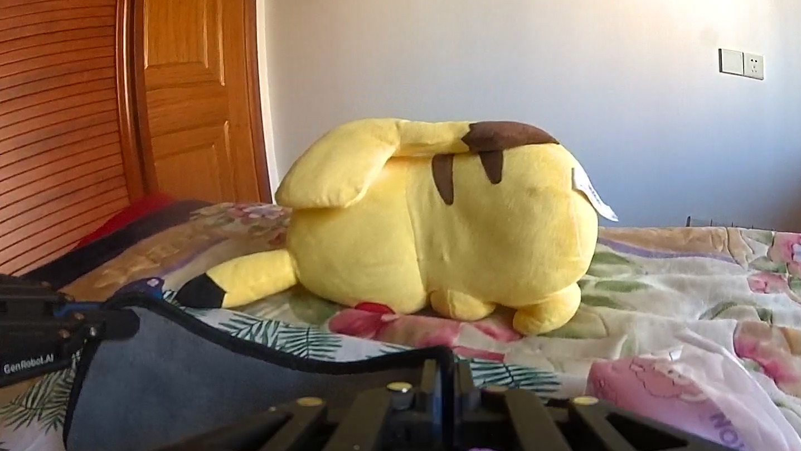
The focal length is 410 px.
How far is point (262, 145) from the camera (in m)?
1.683
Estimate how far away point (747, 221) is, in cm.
116.6
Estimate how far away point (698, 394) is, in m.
0.199
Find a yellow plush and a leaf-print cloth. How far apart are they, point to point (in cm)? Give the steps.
Yellow plush: at (466, 219), depth ≈ 43.3 cm
Leaf-print cloth: at (797, 307), depth ≈ 40.4 cm
Offset across the image ≈ 46.2 cm
Depth offset = 43.3 - 40.4 = 2.9 cm
Straight-line distance = √(offset across the image² + depth offset²) = √(46.2² + 2.9²) = 46.3 cm
